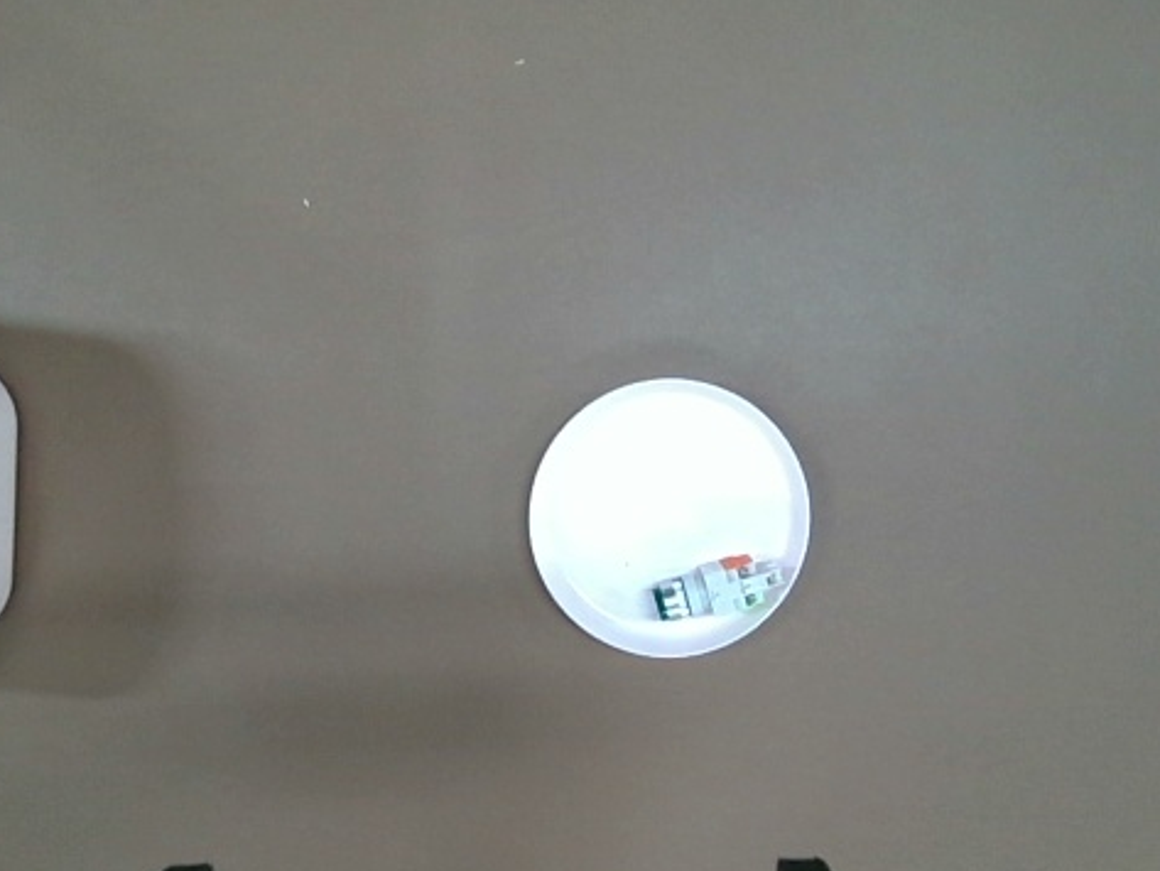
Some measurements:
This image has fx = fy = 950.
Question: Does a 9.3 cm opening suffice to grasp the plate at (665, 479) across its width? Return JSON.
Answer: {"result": false}

